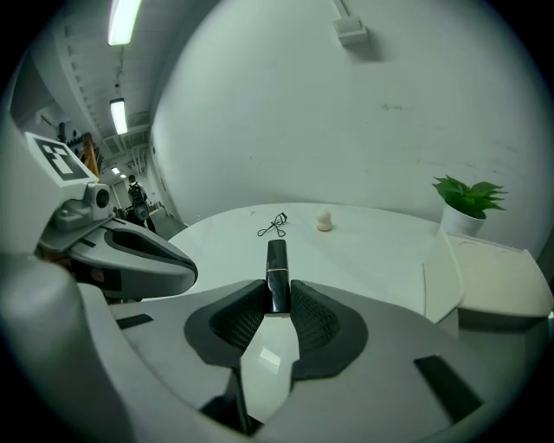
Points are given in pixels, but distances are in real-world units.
Prompt: From the spot at pixel 273,287, how far is the spot at pixel 157,185?
Response: 181.2 inches.

Prompt: Checking: how far is the spot at pixel 157,185 from my camera right now?
Response: 116.8 inches.

Prompt: What is the depth value of the spot at pixel 168,174?
Response: 69.5 inches.

Prompt: For this image, determine the depth of the spot at pixel 336,118.
Response: 13.4 inches.

Prompt: Please tell me whether the spot at pixel 340,125 or the spot at pixel 192,140 is farther from the camera.
Response: The spot at pixel 192,140.

